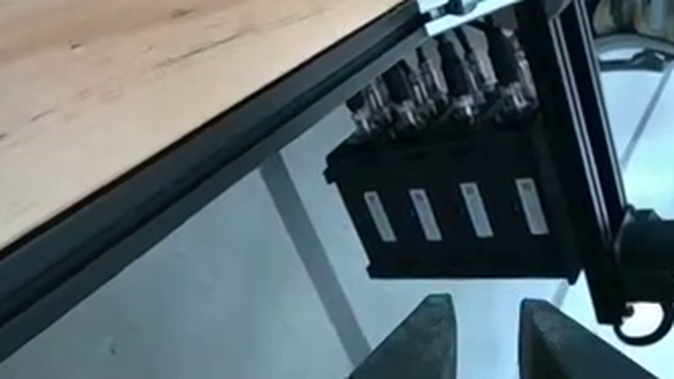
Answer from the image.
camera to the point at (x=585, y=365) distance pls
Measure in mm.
75
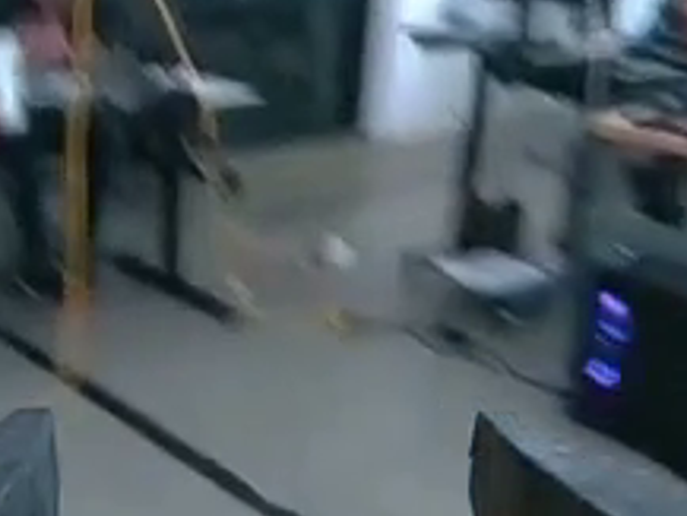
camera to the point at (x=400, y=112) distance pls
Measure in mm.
5547
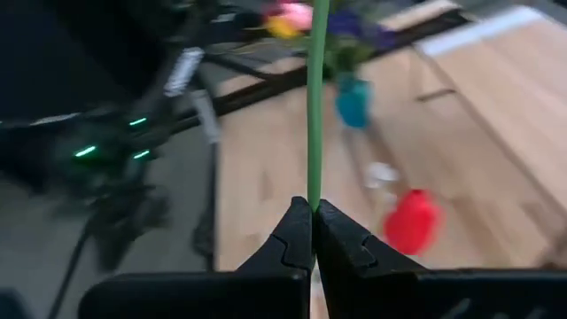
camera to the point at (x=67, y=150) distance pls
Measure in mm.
420
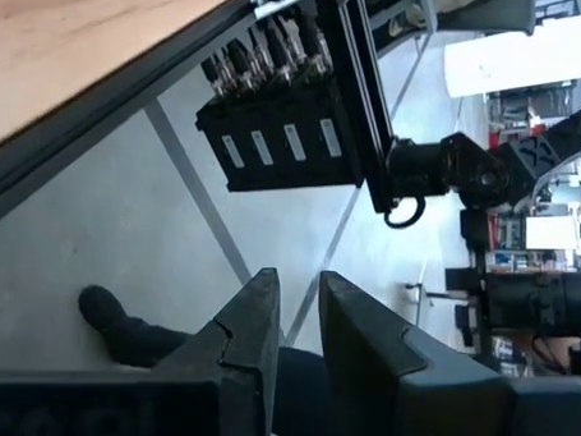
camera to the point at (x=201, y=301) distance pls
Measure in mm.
1474
